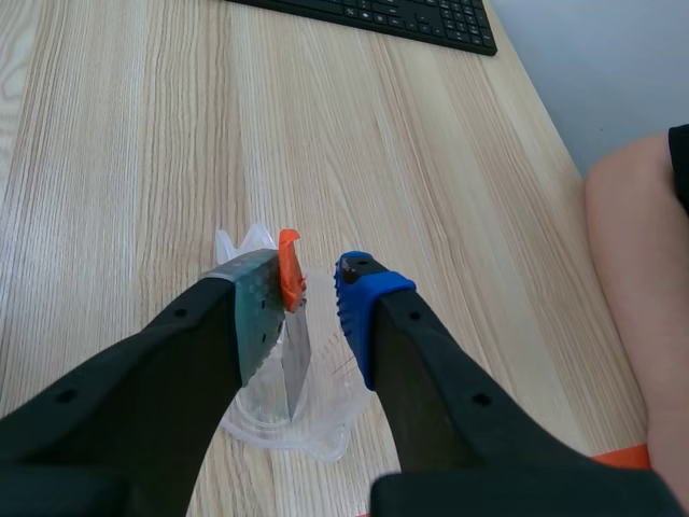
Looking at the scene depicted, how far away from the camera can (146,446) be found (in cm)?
7.1

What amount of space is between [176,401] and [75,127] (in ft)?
1.096

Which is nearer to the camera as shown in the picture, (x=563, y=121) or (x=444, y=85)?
(x=444, y=85)

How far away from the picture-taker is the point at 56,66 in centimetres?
34.8

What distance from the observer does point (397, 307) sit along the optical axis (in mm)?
92

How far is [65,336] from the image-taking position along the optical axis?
258mm

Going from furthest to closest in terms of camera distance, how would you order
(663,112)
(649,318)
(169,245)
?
(663,112) → (649,318) → (169,245)

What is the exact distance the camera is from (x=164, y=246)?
11.98 inches

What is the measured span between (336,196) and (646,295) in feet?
0.938

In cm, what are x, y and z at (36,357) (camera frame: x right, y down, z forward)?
(-18.8, 6.0, 24.8)

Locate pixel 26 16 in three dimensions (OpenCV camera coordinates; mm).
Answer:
(-282, -208, 362)

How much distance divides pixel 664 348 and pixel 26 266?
48.4cm

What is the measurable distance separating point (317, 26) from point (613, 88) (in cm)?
45.8

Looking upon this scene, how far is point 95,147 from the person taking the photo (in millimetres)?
324

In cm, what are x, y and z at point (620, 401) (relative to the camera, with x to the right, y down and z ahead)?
(23.3, 12.6, 36.0)

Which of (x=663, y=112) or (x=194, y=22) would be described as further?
(x=663, y=112)

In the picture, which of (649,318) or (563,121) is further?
(563,121)

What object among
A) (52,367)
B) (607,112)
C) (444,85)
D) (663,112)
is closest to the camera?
(52,367)

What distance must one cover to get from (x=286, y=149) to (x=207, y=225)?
0.108 m

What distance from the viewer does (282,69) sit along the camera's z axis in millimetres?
429

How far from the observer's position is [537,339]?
0.364 metres

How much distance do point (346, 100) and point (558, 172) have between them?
258 mm

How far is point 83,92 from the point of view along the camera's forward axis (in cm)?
34.4
